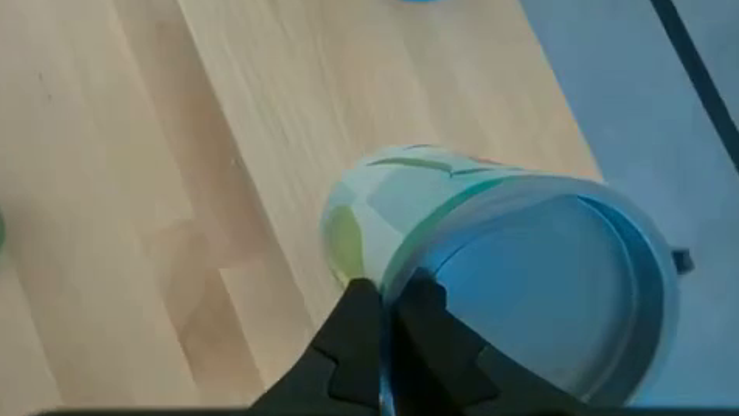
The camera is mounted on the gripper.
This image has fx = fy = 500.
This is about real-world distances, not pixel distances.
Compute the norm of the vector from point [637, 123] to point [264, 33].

60.0 in

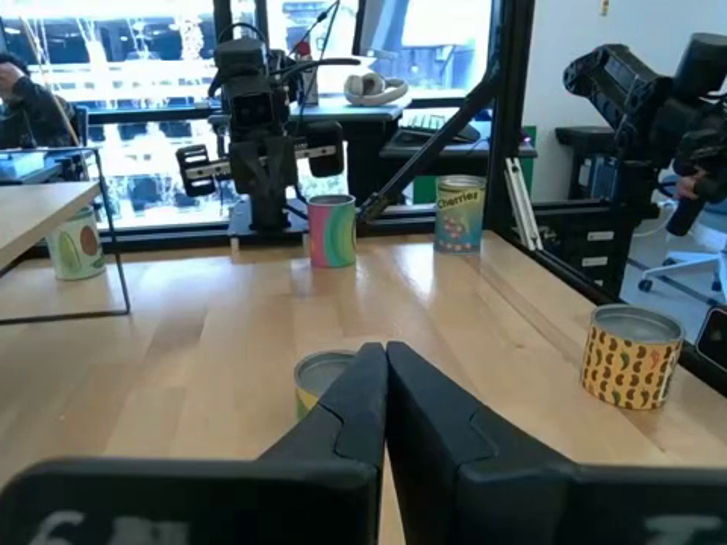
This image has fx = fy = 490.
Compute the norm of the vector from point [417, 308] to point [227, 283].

9.4 in

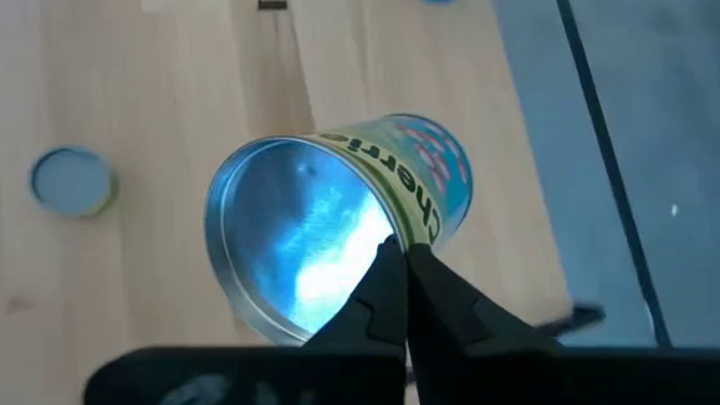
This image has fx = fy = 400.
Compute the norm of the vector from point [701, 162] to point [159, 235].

92.2 in

